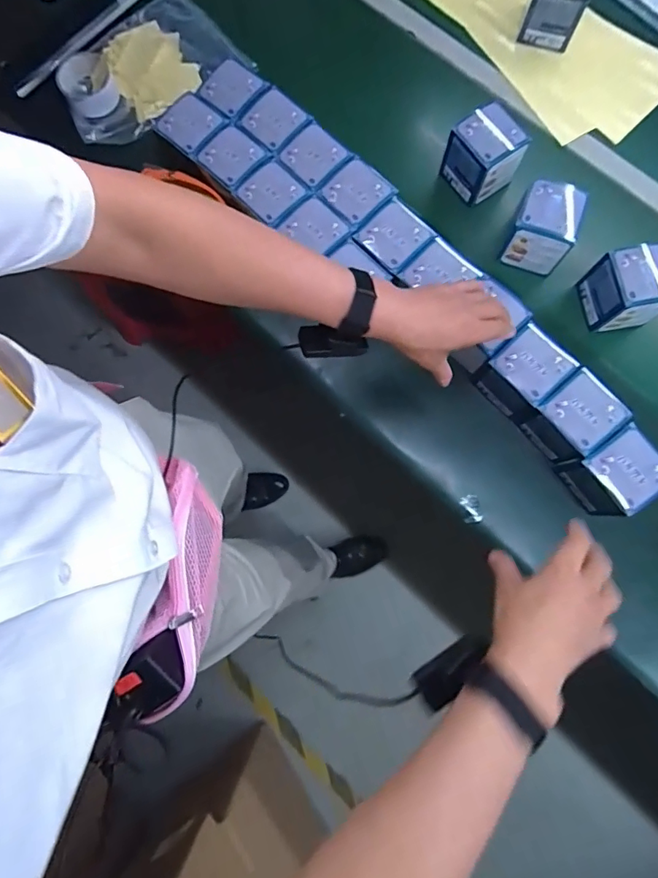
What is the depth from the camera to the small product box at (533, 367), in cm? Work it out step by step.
Edges: (555, 342), (494, 405)
True size across the view: about 11.5 cm
Size in the image = sqrt((555 - 494)^2 + (405 - 342)^2) = 88 px
Focal length: about 480 px
Depth = focal length * true size / size in the image = 480 * 11.5 / 88 = 62.7 cm
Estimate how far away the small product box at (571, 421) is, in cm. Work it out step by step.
Edges: (544, 455), (609, 390)
True size across the view: about 11.7 cm
Size in the image = sqrt((609 - 544)^2 + (455 - 390)^2) = 92 px
Depth = focal length * true size / size in the image = 480 * 11.7 / 92 = 61.0 cm
